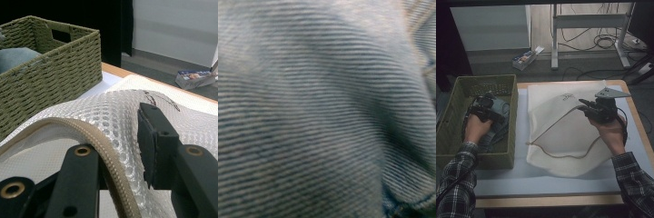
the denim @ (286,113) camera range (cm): 5.6
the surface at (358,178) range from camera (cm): 6.4
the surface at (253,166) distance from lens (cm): 4.9
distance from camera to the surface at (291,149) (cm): 5.5
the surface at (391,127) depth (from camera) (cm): 7.2
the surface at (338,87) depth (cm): 6.5
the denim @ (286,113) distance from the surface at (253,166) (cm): 1.7
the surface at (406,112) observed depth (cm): 6.9
